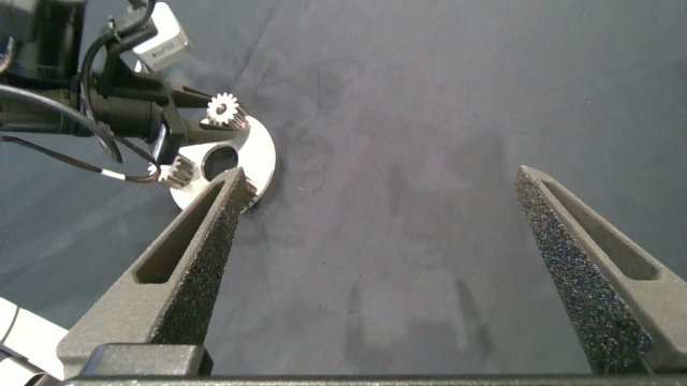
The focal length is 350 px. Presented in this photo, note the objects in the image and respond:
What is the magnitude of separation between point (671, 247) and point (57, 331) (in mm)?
669

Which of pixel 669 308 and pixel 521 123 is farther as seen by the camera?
pixel 521 123

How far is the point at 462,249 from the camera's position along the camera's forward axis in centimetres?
34.8

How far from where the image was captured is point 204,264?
8.9cm

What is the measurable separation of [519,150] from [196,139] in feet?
1.131

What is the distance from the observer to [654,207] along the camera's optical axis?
0.327 metres

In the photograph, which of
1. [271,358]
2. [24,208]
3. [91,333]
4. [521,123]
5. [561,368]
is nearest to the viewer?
[91,333]

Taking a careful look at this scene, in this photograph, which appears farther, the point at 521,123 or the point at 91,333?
the point at 521,123

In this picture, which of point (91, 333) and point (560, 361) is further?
point (560, 361)

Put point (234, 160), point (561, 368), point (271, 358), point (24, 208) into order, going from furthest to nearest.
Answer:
point (24, 208) → point (234, 160) → point (271, 358) → point (561, 368)

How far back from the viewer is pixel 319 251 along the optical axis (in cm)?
37.5

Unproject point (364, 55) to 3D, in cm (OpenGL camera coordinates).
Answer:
(2.0, 17.6, -44.1)

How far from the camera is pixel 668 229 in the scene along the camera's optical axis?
1.048 ft

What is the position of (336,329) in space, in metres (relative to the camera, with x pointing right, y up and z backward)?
(-0.012, -0.136, -0.347)

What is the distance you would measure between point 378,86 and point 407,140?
3.24 inches

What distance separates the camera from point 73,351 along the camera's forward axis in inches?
2.53

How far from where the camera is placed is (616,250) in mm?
88

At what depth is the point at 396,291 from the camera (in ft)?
1.141

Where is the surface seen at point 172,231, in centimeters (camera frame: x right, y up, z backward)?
(-4.6, -1.0, -9.0)

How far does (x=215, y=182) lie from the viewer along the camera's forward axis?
0.113 m

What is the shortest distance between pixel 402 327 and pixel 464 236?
4.30 inches

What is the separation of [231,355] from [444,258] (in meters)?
0.241
